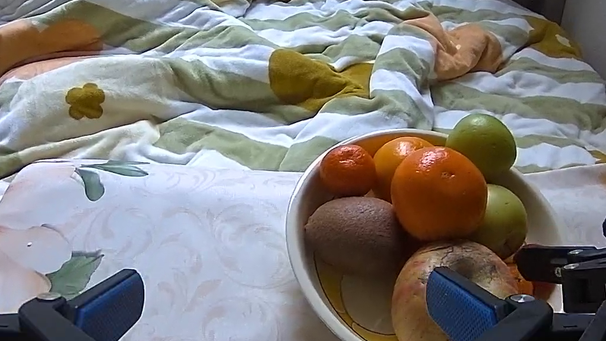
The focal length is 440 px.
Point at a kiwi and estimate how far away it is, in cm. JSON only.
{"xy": [358, 235], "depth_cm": 25.3}
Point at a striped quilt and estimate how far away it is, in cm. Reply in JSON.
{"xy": [225, 53], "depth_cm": 72.0}
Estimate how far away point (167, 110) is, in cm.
66.4
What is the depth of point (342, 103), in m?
0.621
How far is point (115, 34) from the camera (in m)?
0.774
